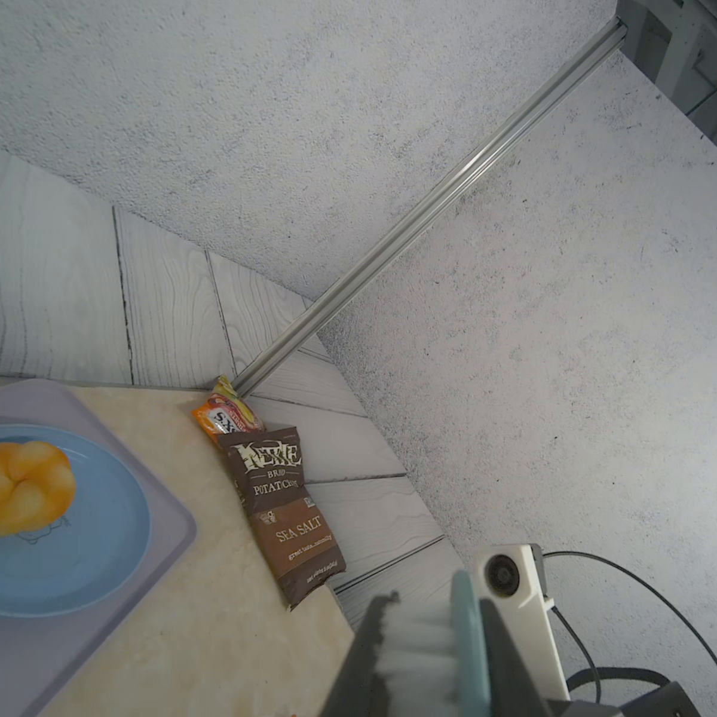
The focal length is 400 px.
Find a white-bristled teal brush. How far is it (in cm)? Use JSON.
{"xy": [432, 650], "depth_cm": 7.7}
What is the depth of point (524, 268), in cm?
82.0
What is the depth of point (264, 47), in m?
0.522
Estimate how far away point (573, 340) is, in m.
0.786
